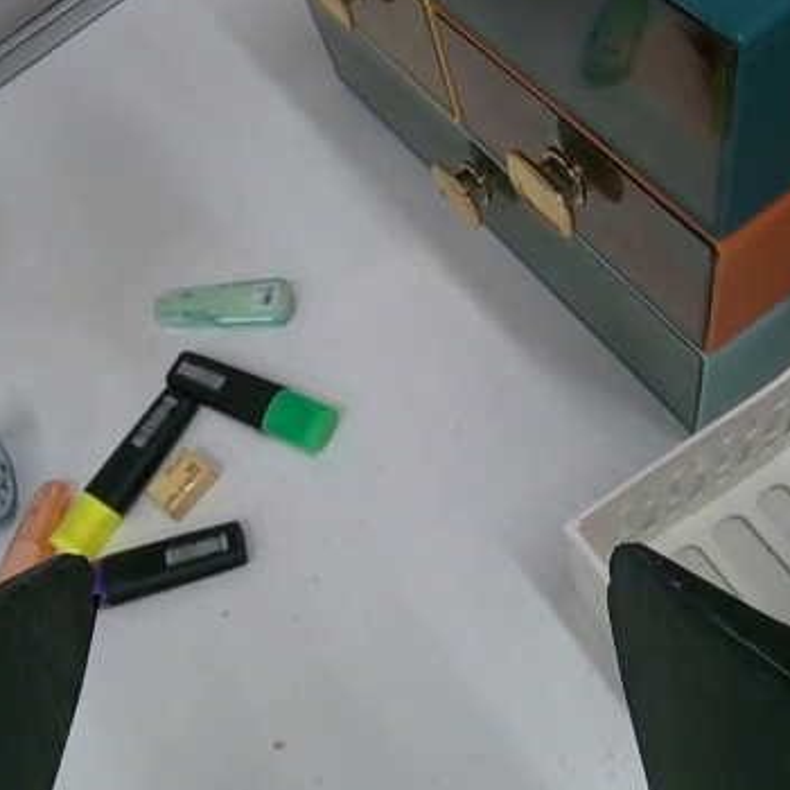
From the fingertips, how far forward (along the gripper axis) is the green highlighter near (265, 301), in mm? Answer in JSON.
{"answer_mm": 300}
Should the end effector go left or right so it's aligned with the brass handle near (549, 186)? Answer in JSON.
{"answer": "right"}
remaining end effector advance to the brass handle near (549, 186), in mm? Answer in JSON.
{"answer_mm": 208}
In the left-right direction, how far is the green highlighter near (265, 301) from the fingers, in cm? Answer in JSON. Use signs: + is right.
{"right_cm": -5.7}
